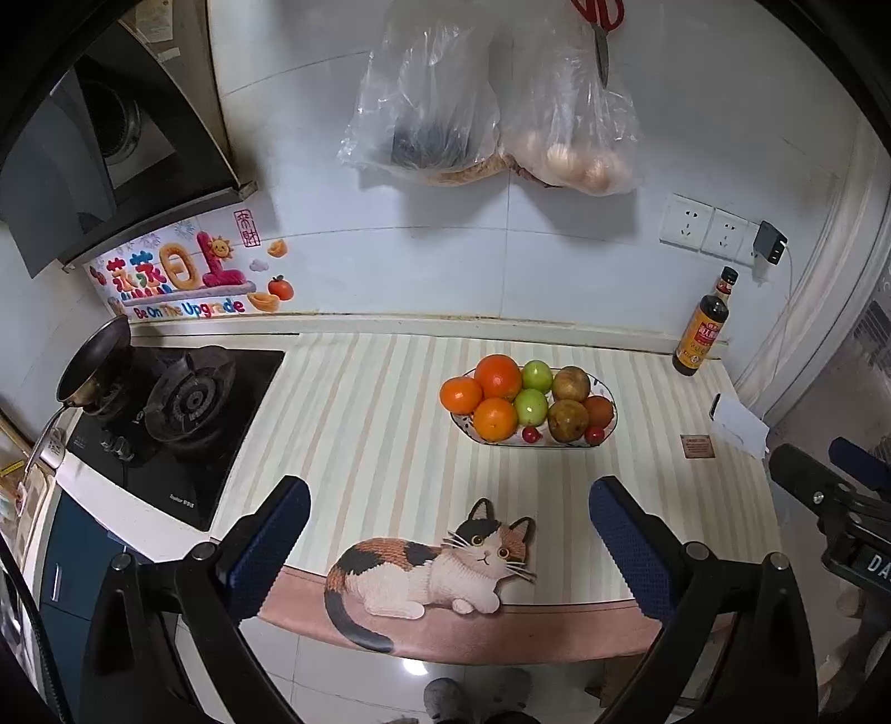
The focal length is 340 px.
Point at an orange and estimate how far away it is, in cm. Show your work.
Location: (496, 416)
Endpoints: (473, 419), (517, 419)
Size in the image = 517 - 473 = 44 px
True size ≈ 6.3 cm
Distance from the camera = focal length × true size / size in the image = 340 × 6.3 / 44 = 48.7 cm
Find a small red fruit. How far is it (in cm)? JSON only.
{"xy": [595, 436], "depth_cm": 46.3}
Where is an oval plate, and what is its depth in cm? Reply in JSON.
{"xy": [465, 421], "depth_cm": 52.4}
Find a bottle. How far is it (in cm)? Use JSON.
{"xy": [713, 312], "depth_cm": 47.1}
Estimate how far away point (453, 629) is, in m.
0.339
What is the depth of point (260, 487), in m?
0.465
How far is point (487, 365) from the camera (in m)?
0.519
